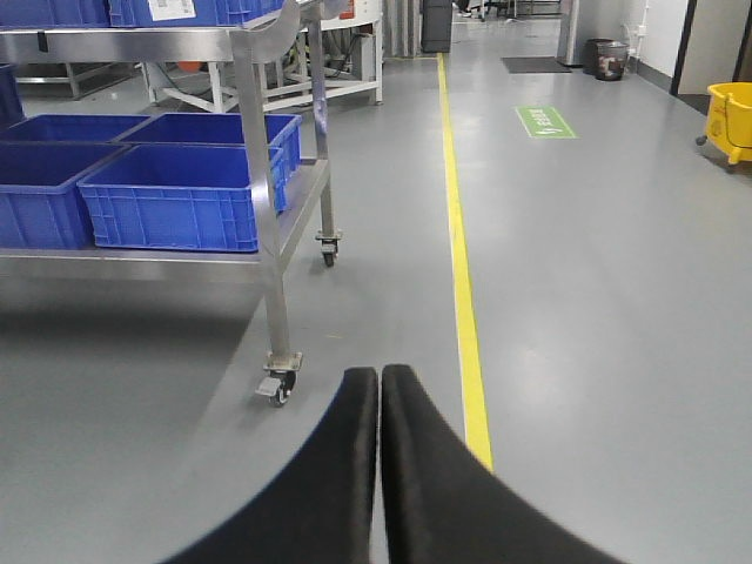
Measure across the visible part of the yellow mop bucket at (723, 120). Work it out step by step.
Actual span ≈ 37.7 cm
Opposite edges: (723, 82), (723, 154)
Span in pixels = 154 − 82 = 72 px
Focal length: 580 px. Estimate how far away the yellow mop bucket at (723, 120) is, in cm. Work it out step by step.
Distance from the camera = focal length × actual span / span in pixels = 580 × 37.7 / 72 = 303.7 cm
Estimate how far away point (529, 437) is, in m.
1.343
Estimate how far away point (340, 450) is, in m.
0.084
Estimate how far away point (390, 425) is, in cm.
9.5
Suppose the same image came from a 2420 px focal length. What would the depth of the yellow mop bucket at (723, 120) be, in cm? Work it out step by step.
Distance from the camera = focal length × actual span / span in pixels = 2420 × 37.7 / 72 = 1267.1 cm
